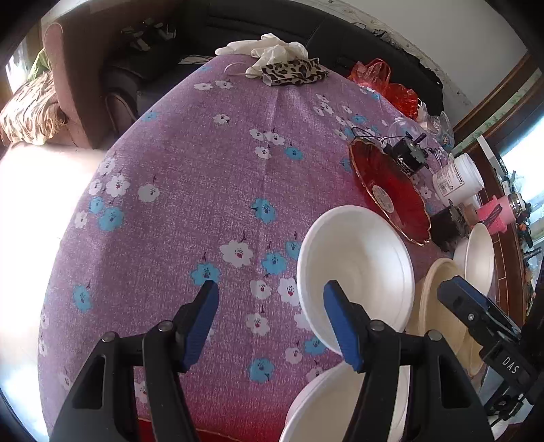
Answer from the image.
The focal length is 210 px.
Query: Depth to the leopard cloth located at (289,68), please. Answer in inches.
Result: 11.5
Query: Along the viewing direction, how far away is the red gold-rimmed plate located at (388,190) in inches?
Result: 10.7
Query: How far back from the lens is the spot at pixel (303,207) in inches?
Result: 8.4
